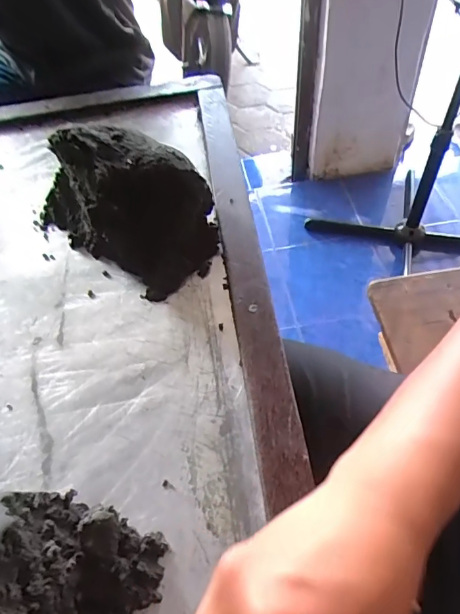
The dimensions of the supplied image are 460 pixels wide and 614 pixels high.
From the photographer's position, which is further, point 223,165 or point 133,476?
point 223,165

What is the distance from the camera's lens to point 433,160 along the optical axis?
1207mm

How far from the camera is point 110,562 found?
289mm

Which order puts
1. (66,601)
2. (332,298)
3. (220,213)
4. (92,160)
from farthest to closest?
(332,298), (220,213), (92,160), (66,601)

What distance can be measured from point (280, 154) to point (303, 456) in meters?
1.60

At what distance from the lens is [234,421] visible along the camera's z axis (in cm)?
35.6

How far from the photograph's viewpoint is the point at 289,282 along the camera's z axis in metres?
1.34

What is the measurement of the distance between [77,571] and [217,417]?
0.14m

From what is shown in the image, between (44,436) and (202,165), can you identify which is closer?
(44,436)

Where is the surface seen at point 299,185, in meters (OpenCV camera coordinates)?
(0.239, -0.420, 1.581)

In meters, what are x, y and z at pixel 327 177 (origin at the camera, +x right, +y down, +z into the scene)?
(0.340, -0.453, 1.599)

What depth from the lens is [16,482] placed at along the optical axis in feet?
1.13

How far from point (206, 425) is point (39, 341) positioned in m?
0.17

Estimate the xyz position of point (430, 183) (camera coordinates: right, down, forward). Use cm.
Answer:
(55.1, -34.1, 126.2)

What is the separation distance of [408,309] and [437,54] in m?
0.68

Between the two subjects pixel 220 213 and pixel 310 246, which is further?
pixel 310 246

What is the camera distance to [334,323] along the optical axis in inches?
50.49

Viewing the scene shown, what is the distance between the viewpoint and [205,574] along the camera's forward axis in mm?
299

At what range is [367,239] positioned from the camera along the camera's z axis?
1436 millimetres

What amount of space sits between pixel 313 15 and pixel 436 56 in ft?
1.03

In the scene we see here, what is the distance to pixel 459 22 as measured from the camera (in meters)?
0.90

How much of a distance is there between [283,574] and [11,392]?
0.29m

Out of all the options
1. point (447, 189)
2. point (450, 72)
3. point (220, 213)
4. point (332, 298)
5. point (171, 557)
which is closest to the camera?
point (171, 557)
